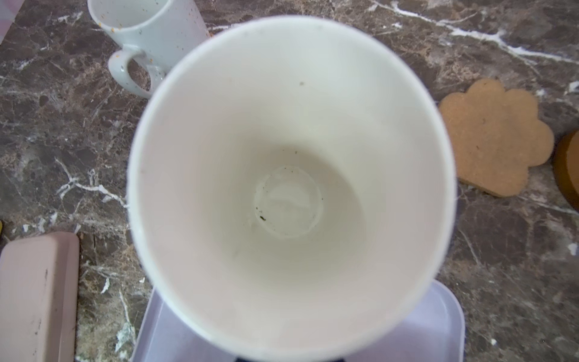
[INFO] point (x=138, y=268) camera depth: 24.0 cm
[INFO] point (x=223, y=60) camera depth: 6.1 cm
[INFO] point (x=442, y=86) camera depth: 24.7 cm
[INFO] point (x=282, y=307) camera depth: 6.3 cm
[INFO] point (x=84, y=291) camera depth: 24.1 cm
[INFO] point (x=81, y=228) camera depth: 25.7 cm
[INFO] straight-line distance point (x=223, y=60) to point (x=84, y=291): 32.7 cm
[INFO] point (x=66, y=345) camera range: 22.2 cm
